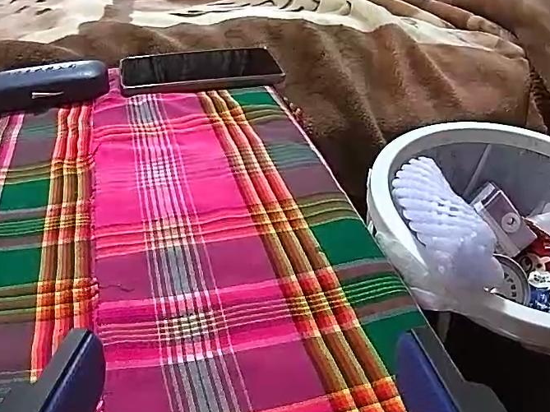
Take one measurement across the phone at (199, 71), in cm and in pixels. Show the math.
Actual size ≈ 15.9 cm
Endpoints: (120, 77), (279, 65)
Apparent size = √((279 − 120)² + (77 − 65)²) = 159 px
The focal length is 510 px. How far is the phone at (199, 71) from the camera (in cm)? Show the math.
Distance = focal length × actual size / apparent size = 510 × 15.9 / 159 = 51.0 cm
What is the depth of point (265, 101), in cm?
44.0
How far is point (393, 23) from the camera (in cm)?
76.2
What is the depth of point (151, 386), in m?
0.206
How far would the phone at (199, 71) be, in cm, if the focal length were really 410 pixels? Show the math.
Distance = focal length × actual size / apparent size = 410 × 15.9 / 159 = 41.0 cm
